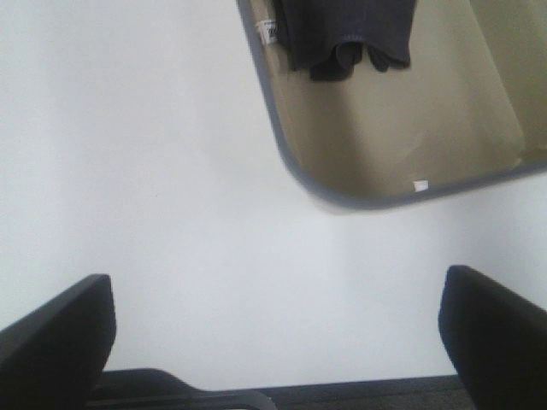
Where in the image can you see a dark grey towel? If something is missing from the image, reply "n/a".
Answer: (346, 35)
